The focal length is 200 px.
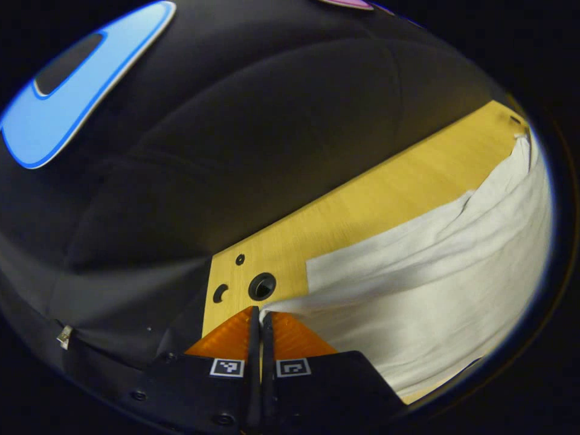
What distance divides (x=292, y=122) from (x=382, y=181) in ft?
0.65

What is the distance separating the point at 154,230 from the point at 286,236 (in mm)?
227

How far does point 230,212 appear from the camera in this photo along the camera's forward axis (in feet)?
0.97

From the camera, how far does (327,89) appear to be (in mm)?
168

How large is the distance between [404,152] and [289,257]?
12.24 inches

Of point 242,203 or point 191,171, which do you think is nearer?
point 191,171

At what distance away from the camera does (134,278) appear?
1.006 feet

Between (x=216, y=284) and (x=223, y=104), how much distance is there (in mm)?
350

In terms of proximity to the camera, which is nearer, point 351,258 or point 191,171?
point 191,171

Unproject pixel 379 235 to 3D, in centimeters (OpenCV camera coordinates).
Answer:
(12.4, 2.8, 24.6)

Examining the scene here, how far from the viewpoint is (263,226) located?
1.195 ft

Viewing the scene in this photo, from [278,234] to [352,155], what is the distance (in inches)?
7.91

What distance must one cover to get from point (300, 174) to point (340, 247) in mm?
131

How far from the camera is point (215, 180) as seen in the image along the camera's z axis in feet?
0.75

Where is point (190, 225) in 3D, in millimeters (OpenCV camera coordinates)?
(-161, 15, 283)

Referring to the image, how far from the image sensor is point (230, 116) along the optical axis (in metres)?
0.17

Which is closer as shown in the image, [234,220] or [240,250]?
[234,220]

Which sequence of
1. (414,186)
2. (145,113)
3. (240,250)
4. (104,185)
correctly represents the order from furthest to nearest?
(240,250) > (414,186) > (104,185) > (145,113)

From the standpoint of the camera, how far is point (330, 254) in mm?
267

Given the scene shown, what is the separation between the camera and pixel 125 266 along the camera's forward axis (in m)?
0.29

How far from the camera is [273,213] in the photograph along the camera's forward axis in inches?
13.22

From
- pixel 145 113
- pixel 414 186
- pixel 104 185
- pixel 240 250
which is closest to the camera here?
pixel 145 113

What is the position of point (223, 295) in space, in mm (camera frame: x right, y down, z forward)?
(-119, 165, 315)
